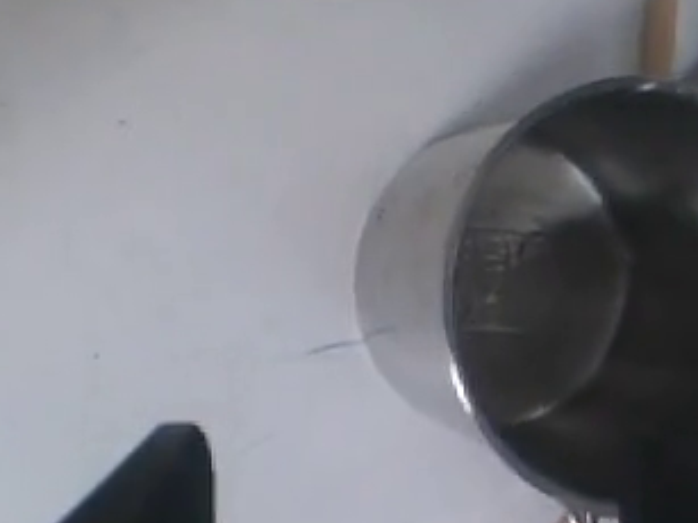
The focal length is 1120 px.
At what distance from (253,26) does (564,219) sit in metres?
0.095

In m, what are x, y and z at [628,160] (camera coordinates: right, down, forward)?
(0.069, -0.025, 0.274)

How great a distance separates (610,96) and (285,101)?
84 mm

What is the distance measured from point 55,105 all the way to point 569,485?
0.143 meters

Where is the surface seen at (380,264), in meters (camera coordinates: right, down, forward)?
(0.007, 0.001, 0.260)

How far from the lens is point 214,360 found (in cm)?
27.0

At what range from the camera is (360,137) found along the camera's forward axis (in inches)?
11.02

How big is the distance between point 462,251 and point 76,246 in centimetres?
9.6

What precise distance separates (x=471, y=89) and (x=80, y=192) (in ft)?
0.333

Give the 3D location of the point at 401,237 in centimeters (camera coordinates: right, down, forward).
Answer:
(1.2, -0.5, 25.2)

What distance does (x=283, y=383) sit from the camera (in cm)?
27.5

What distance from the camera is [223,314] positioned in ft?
0.889

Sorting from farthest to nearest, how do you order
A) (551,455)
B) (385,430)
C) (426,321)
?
(385,430) → (551,455) → (426,321)

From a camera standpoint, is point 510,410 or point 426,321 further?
point 510,410

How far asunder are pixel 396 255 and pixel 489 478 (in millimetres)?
73

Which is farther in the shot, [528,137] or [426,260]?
[528,137]

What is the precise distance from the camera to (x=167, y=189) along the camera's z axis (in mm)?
267

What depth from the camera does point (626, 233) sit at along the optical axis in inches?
11.53

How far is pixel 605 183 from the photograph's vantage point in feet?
0.953

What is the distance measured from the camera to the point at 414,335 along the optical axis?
0.234m

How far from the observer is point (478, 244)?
288mm

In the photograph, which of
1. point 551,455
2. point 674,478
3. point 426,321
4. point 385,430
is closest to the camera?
point 674,478

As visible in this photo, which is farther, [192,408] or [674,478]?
[192,408]
